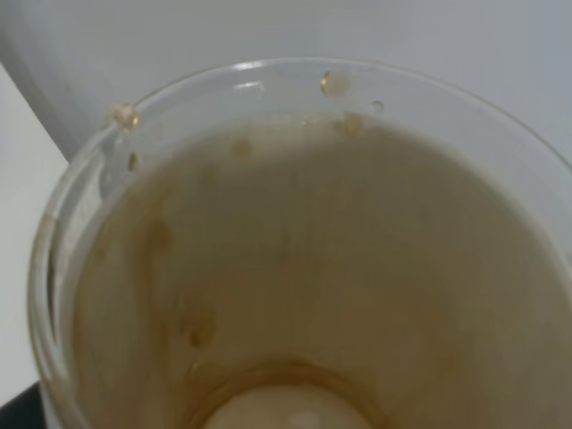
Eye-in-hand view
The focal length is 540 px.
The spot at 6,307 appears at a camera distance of 0.263 m.
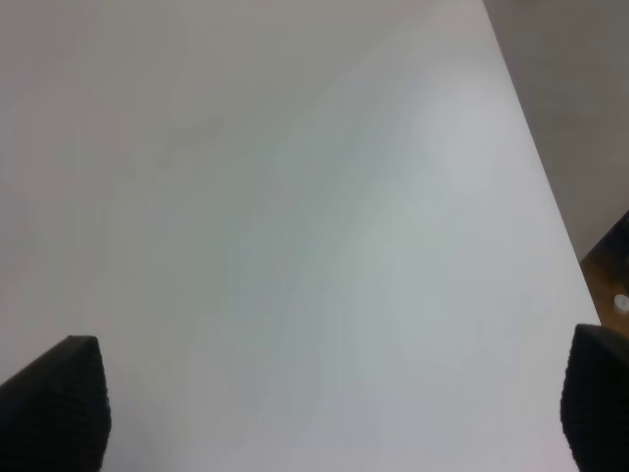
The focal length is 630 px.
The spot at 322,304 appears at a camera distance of 0.361 m.
